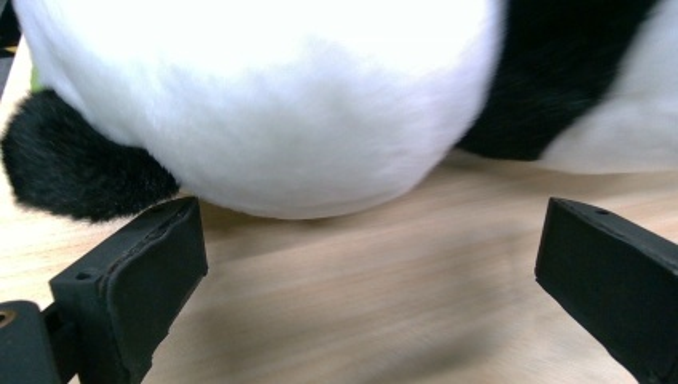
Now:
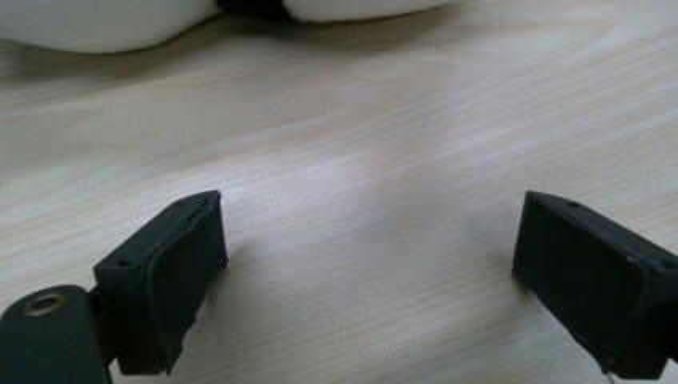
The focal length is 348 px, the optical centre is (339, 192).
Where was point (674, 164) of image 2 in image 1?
hidden
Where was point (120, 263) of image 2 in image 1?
on the gripper
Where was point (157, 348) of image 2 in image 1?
on the gripper
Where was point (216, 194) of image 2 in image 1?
on the gripper
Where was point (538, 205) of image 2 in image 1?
on the gripper
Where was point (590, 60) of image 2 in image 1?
out of view
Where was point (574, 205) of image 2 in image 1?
on the gripper
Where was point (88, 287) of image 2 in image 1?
on the gripper
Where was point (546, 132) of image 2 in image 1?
hidden
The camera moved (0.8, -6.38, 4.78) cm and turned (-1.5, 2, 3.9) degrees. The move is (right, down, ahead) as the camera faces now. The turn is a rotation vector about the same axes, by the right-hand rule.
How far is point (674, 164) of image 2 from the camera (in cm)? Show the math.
Match in image 1: hidden, so can't triangulate
Depth by eye ≈ 11.7 cm
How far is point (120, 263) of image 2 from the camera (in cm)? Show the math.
Match in image 1: it moves with the camera, so can't triangulate
Depth by eye ≈ 6.1 cm
